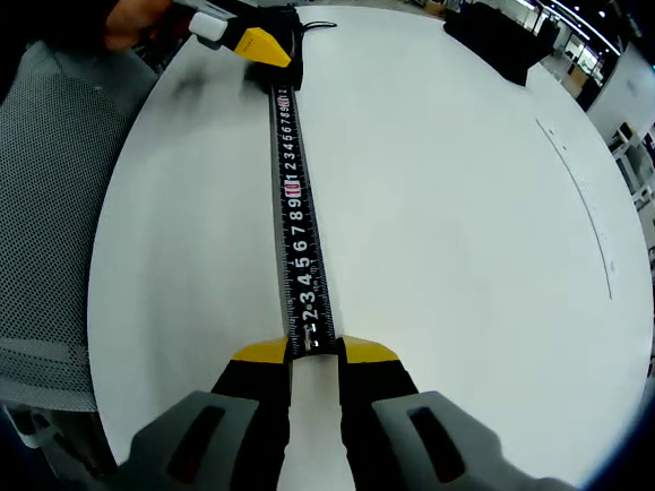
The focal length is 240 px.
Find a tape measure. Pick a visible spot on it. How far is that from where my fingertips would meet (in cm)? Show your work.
Where the fingertips would meet: at (314, 335), depth ≈ 12.5 cm
Tape measure: at (302, 275), depth ≈ 12.7 cm
Ahead = object depth − fingertip depth = 12.7 − 12.5 = 0.2 cm
Right of the fingertips ≈ -0.7 cm
Down from the fingertips ≈ -3.5 cm
Total distance = √(ahead² + right² + down²) = √(0.2² + (-0.7)² + (-3.5)²) = 3.6 cm
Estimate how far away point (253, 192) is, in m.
0.169
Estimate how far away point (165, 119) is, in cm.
21.7
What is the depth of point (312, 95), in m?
0.217
